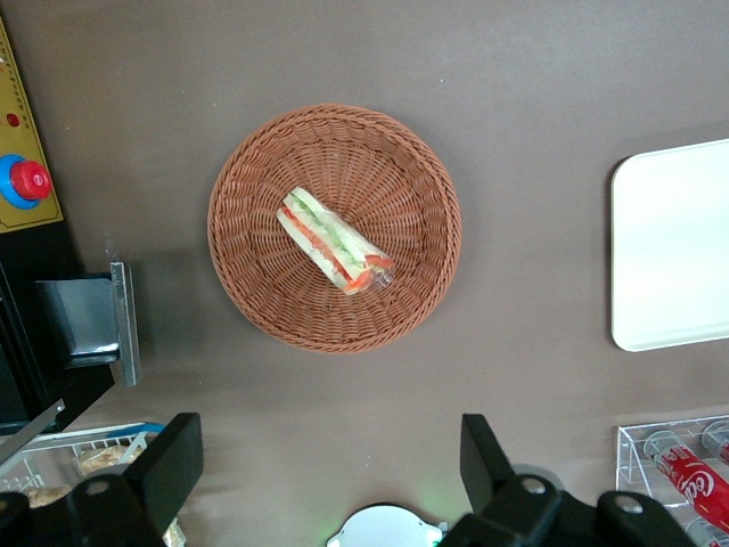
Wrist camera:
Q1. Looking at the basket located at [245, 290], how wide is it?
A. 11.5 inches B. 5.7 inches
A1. A

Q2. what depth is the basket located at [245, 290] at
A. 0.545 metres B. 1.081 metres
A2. A

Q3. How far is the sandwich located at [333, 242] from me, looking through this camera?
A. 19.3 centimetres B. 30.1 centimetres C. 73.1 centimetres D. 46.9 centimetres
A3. D

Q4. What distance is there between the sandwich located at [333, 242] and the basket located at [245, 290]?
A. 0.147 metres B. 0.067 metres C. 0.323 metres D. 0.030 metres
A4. A

